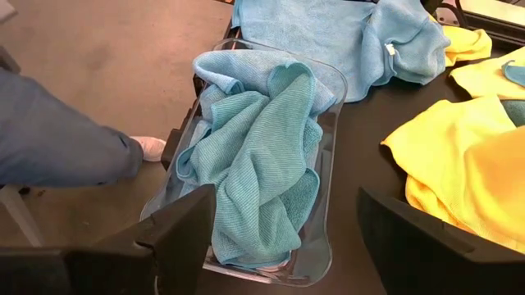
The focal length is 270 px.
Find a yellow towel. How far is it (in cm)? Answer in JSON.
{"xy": [458, 147], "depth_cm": 38.6}
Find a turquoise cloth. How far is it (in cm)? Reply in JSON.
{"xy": [259, 135], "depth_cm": 25.9}
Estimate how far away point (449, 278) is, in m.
0.062
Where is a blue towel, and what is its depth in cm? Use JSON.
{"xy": [380, 40], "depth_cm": 45.6}
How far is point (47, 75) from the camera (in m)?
1.297
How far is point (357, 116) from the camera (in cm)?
44.5
